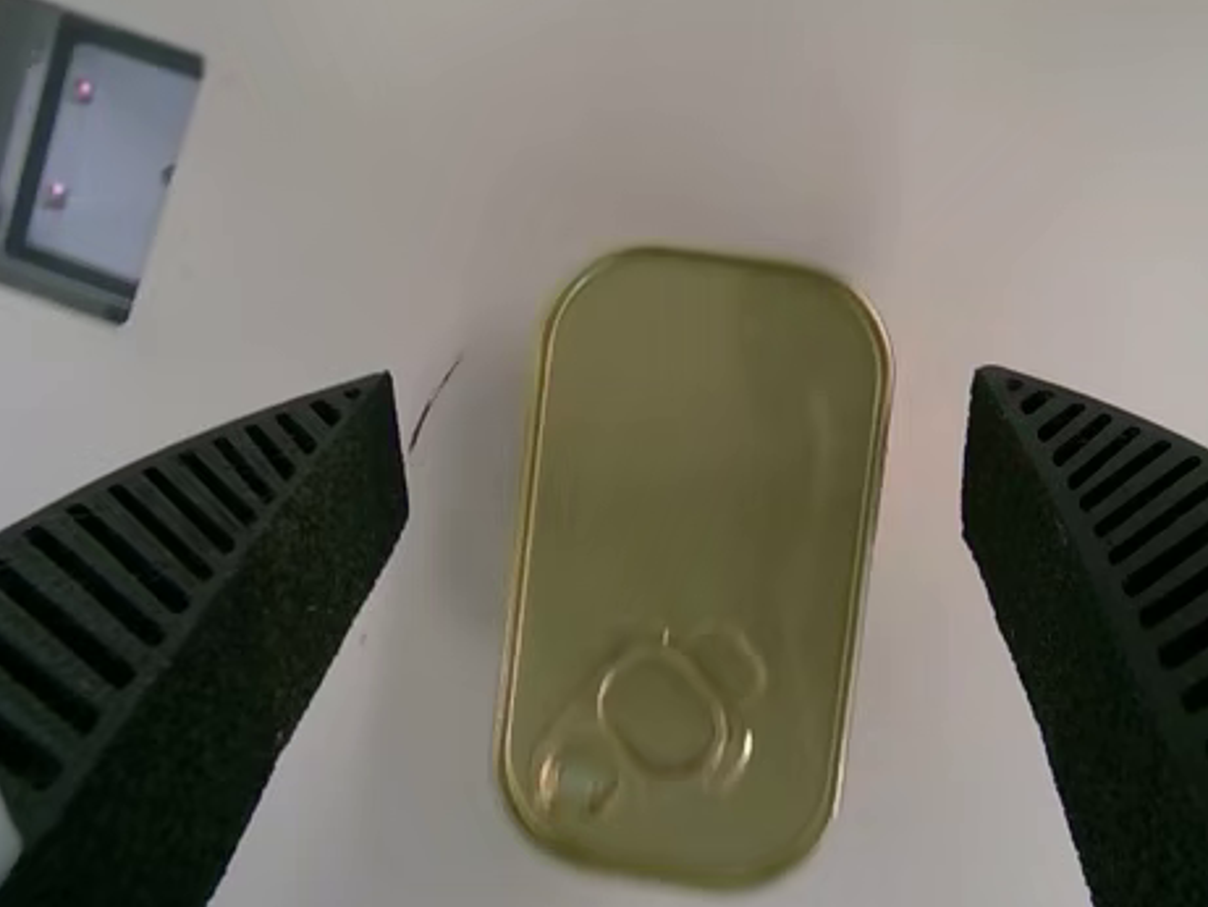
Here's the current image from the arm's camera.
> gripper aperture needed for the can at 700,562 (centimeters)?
7.1 centimeters
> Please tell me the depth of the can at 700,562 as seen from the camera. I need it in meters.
0.205 meters
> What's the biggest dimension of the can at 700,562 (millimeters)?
127 millimeters
